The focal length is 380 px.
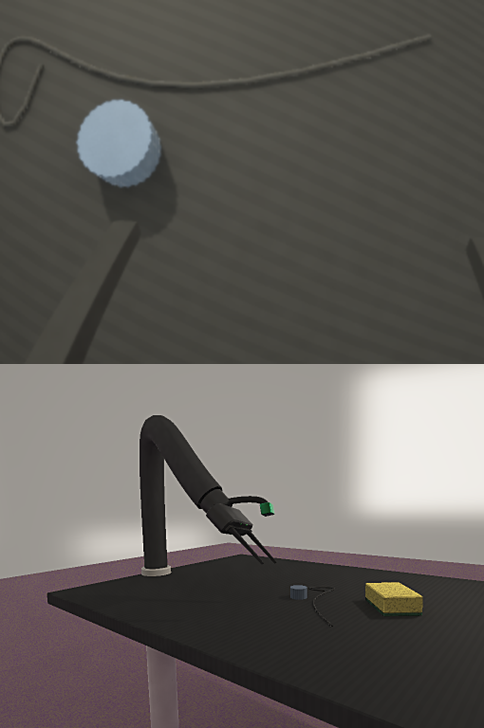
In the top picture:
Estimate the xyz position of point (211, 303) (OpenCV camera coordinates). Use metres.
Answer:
(-0.016, 0.059, 0.180)

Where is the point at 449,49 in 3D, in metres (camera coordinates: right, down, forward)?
(0.132, -0.088, 0.211)

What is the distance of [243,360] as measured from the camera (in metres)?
0.17

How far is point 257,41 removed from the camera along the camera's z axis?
209mm

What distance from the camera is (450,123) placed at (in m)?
0.20

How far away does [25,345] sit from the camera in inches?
6.84

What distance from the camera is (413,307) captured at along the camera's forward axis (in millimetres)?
179

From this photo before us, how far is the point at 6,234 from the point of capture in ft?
0.61

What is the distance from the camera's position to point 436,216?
189 millimetres

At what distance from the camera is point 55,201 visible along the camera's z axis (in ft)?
0.62

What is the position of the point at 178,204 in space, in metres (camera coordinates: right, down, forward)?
(-0.032, 0.011, 0.190)

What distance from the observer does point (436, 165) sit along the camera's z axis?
195mm
